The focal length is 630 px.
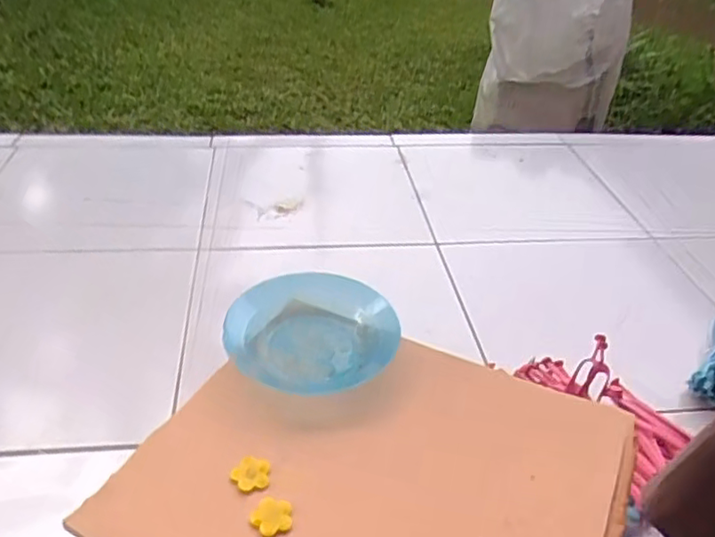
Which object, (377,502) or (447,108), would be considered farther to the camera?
(447,108)

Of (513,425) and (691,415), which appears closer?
(513,425)

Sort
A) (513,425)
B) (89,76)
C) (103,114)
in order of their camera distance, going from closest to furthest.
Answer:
(513,425) → (103,114) → (89,76)

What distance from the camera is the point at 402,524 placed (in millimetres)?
371

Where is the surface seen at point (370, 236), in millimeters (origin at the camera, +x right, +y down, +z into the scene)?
(30, -74, 1441)

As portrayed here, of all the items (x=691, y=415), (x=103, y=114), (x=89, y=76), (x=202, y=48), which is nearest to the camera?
(x=691, y=415)

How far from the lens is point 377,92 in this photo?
2246mm

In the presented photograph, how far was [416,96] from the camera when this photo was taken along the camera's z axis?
2263 mm

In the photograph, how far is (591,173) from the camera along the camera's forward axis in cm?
138.7

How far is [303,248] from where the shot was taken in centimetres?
102.8

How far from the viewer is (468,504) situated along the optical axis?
381 millimetres

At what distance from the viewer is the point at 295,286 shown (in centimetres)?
51.3

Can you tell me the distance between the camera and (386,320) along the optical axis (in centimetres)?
48.2

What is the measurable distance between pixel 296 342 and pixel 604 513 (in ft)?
0.776

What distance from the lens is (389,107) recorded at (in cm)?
213.8

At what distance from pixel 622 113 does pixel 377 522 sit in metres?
2.008

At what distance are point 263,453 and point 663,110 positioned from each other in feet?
6.926

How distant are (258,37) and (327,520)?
97.60 inches

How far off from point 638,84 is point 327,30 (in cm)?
133.2

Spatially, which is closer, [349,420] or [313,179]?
[349,420]

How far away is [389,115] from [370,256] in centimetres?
116.4

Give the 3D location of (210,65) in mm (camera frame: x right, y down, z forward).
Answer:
(-536, -742, 2314)

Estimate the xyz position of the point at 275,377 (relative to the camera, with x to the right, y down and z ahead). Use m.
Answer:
(-0.058, 0.078, 0.453)
